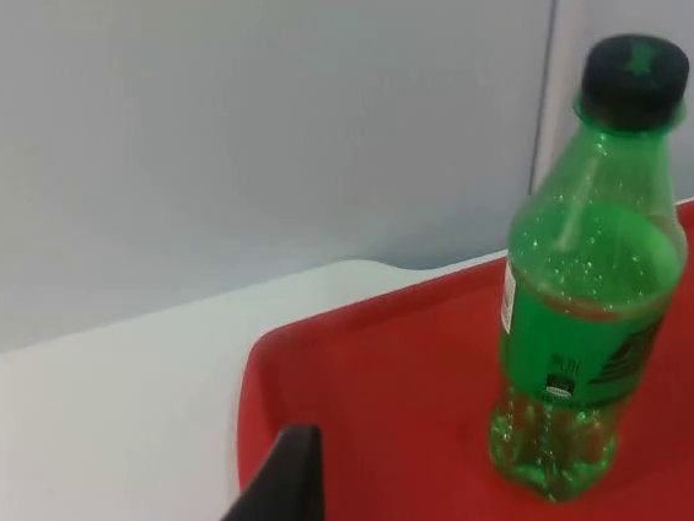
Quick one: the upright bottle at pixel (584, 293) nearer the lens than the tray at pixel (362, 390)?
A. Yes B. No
A
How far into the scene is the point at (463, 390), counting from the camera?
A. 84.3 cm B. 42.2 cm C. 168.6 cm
B
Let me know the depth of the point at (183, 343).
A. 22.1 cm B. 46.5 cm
B
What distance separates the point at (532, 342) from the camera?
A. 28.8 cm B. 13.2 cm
A
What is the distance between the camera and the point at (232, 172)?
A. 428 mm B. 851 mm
A
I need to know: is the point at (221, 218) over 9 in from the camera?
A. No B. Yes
B
